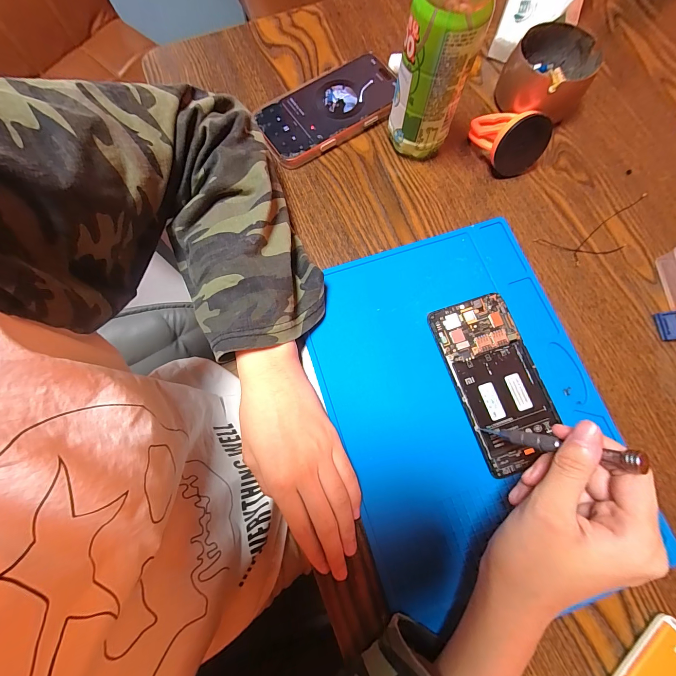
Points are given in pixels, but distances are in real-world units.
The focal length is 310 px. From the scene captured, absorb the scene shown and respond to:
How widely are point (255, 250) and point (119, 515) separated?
224 mm

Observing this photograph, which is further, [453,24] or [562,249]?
[562,249]

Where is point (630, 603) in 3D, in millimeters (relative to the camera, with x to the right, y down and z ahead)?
(223, 203, 236)

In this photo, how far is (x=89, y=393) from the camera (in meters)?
0.227

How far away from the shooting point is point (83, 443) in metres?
0.214

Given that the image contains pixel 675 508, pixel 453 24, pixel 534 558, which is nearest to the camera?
pixel 534 558

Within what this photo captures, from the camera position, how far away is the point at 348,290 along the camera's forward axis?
0.970 ft

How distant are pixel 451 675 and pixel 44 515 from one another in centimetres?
26.4

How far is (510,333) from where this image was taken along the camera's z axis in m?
0.277

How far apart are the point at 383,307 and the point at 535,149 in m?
0.224

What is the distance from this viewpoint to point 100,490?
215 mm

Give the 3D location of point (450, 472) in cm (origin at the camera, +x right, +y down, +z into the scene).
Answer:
(9.2, 11.0, 25.3)

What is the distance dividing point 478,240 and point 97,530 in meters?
0.401

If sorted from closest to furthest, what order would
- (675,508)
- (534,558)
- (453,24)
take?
(534,558) → (453,24) → (675,508)

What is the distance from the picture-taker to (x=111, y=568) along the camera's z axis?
225 mm

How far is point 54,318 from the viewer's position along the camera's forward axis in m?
0.223

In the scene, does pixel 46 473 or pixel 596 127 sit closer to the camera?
pixel 46 473

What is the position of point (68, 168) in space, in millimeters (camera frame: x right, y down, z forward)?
(-165, -104, 189)

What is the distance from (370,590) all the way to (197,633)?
154mm

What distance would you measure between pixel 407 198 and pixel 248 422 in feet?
0.884

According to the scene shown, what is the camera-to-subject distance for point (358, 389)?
27.7 cm

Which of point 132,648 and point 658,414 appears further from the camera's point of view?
point 658,414

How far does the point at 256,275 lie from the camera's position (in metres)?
0.236
